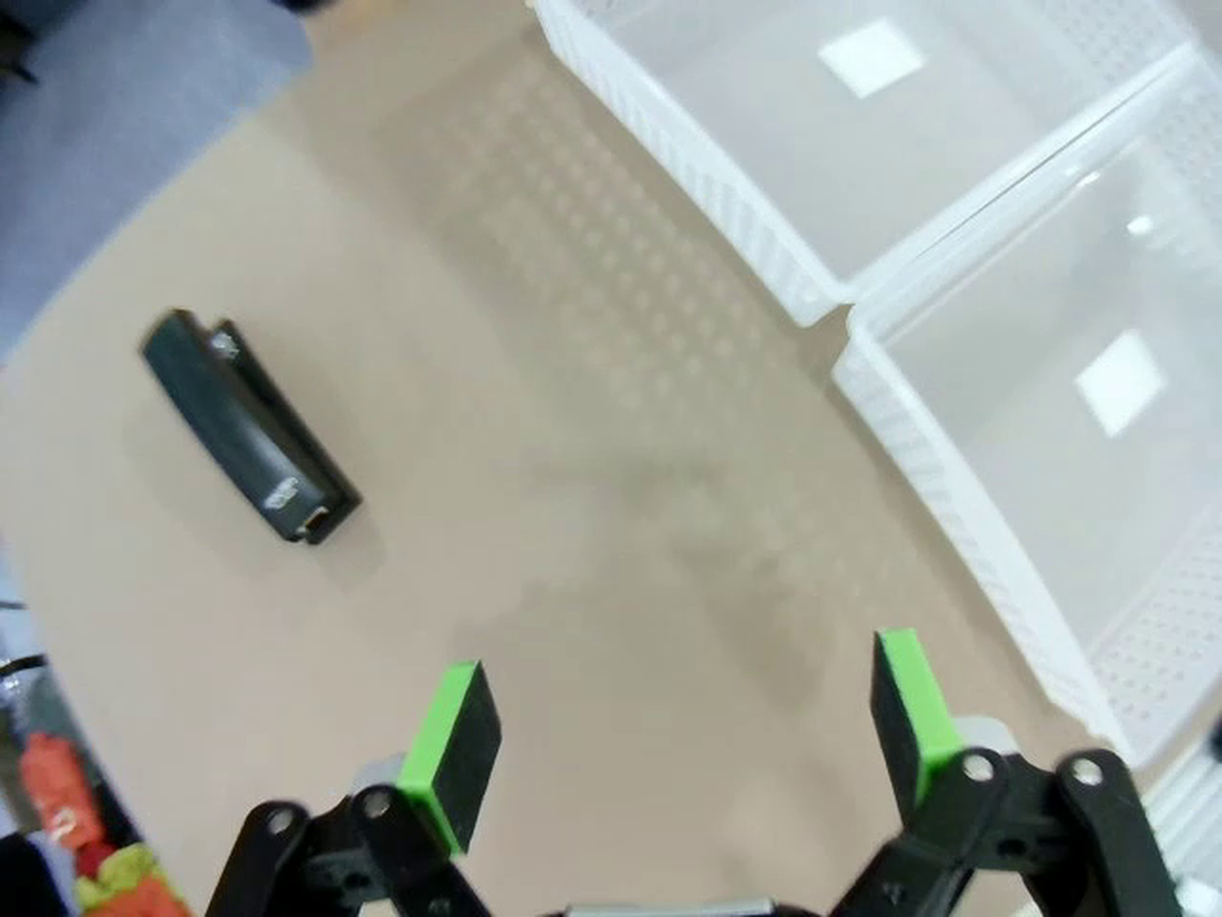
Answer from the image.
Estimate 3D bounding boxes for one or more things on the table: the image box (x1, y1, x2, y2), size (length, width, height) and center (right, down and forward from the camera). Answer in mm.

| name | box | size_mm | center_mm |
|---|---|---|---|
| black stapler | [141, 309, 361, 544] | [120, 34, 56] | [-159, -17, 275] |

